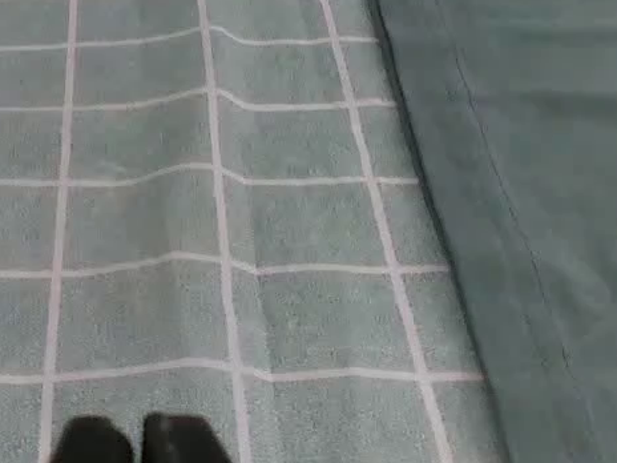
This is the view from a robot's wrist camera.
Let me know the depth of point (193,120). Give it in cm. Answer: Roughly 37.9 centimetres from the viewpoint.
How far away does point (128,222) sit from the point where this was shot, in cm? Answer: 34.0 centimetres.
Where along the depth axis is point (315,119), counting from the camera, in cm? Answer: Roughly 38.8 centimetres from the viewpoint.
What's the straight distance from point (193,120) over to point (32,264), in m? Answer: The distance is about 0.080 metres.
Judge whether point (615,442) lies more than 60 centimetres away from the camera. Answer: No.
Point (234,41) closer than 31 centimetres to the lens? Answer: No.
